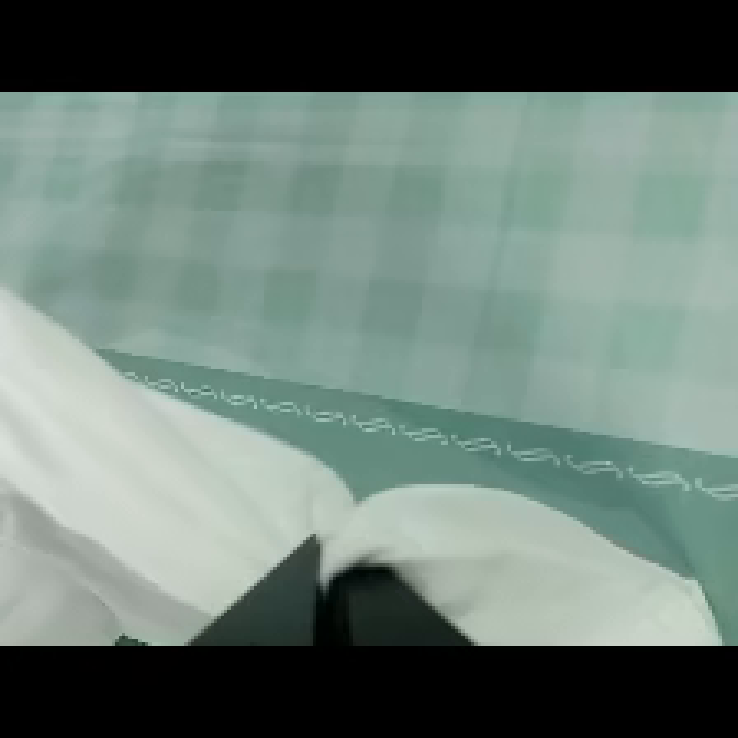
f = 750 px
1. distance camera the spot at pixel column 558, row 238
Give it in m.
Roughly 0.469 meters
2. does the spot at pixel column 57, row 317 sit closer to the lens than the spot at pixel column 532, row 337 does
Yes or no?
No
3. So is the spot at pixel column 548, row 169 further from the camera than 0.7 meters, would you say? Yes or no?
No
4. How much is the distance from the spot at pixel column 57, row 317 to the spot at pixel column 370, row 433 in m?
Roughly 0.293 meters
